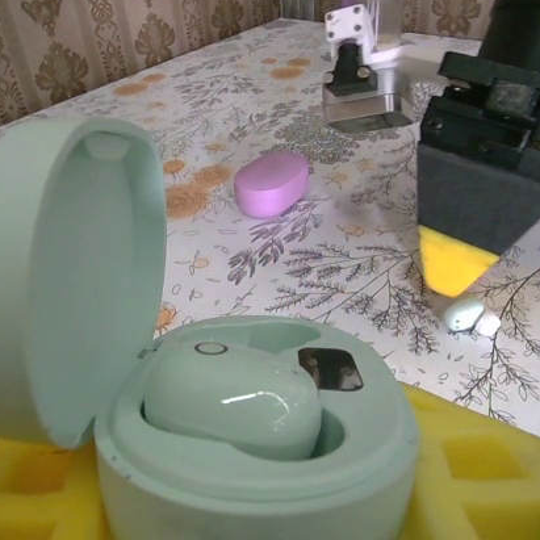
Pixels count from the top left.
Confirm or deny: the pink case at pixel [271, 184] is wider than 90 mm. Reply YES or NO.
NO
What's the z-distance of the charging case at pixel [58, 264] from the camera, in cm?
Maybe 6 cm.
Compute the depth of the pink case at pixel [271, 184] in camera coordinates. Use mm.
It's about 338 mm away.
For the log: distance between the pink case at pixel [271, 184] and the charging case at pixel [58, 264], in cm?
28 cm or so.
